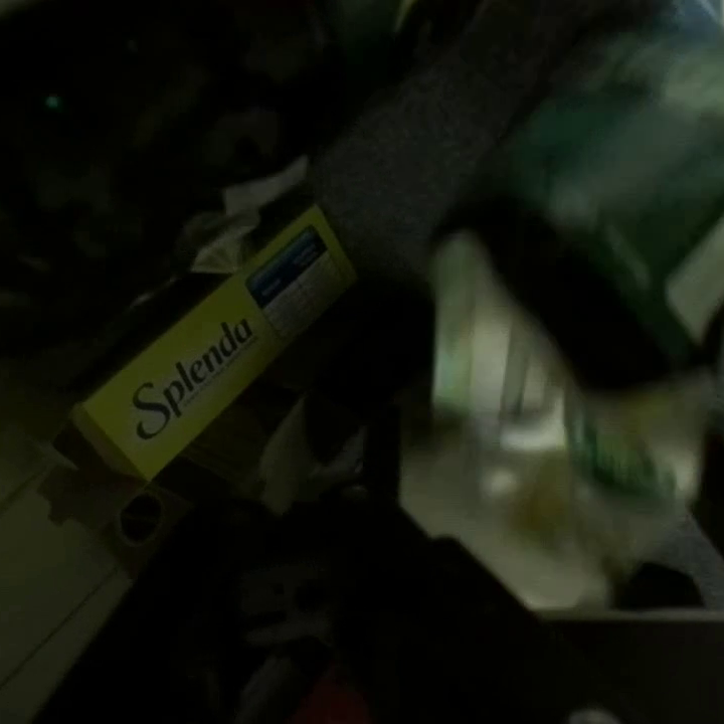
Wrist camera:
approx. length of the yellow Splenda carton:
0.15 m
